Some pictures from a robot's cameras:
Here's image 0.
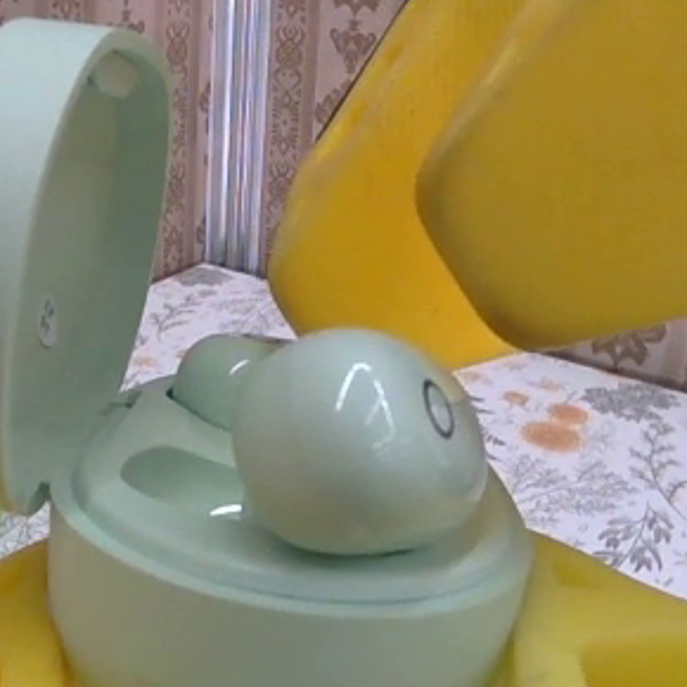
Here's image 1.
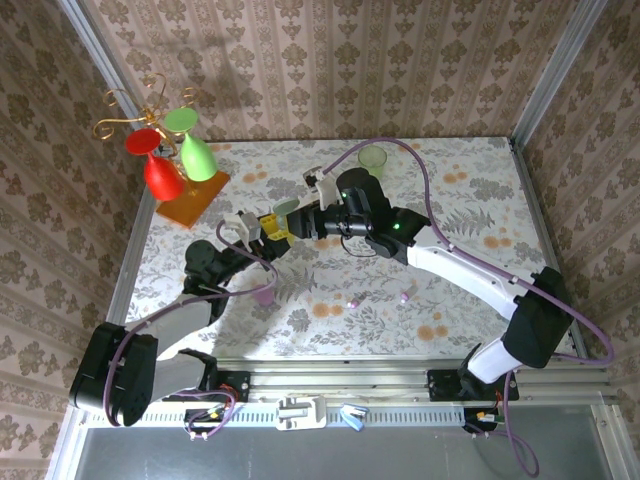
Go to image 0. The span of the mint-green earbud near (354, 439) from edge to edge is 19 mm.
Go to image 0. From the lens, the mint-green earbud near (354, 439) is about 63 mm away.
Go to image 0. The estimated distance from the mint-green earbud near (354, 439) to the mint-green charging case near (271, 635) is 16 mm.
